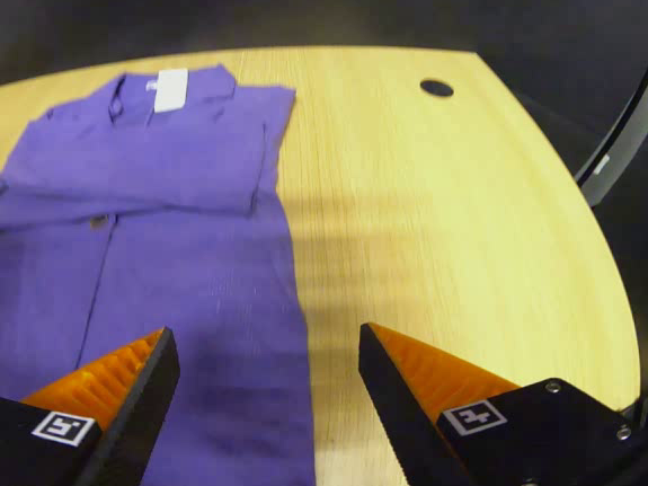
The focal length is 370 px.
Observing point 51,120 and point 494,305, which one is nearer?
point 494,305

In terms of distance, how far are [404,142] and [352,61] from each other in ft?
0.775

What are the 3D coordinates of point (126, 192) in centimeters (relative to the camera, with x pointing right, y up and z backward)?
(-17.9, 4.9, -29.2)

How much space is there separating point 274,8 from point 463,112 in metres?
0.340

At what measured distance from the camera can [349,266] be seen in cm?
30.3

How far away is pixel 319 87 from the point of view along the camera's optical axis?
47.4cm

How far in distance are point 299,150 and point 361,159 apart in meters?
0.070

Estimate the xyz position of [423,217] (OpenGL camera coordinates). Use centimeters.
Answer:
(9.5, 2.5, -33.8)

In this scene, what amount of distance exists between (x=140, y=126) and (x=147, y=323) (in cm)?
29.5

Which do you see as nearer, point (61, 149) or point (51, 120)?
point (61, 149)

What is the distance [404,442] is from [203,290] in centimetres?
21.0

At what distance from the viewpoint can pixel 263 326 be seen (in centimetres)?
26.1

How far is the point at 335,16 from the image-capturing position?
0.475 meters

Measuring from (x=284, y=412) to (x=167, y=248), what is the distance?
0.175 metres

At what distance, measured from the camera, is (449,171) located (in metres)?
0.380

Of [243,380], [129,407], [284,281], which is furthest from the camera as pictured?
[284,281]

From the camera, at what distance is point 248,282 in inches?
10.92

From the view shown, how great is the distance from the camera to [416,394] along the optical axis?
0.103 meters

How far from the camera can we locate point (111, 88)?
1.416ft

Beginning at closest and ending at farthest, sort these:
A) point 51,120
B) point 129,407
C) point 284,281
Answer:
point 129,407 < point 284,281 < point 51,120

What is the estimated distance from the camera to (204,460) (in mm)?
199

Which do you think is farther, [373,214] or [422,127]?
[422,127]

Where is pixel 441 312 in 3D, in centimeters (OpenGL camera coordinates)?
(9.7, -6.6, -28.2)
